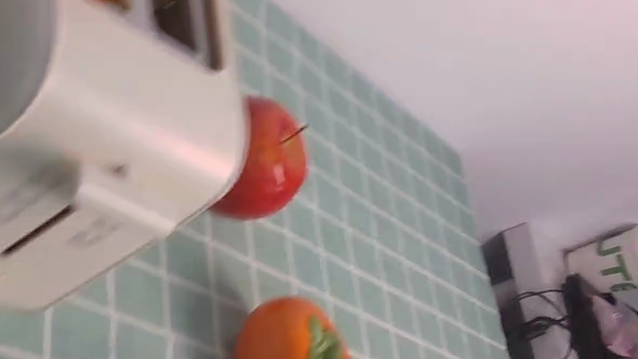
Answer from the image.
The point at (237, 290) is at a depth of 25.8 in.
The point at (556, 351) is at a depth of 44.3 in.
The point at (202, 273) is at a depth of 24.6 in.
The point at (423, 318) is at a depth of 36.5 in.
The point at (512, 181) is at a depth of 45.2 in.
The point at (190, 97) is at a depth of 14.0 in.
